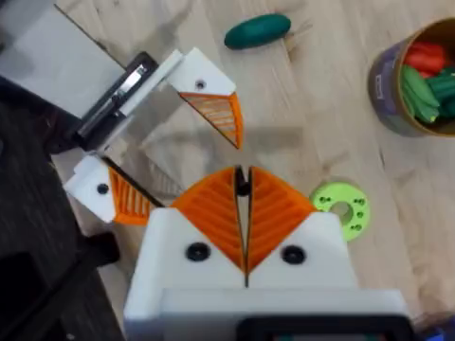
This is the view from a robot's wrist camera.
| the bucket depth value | 44.4 cm. |
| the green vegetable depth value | 45.0 cm. |
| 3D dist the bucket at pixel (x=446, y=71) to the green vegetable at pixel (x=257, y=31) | 24.9 cm. |
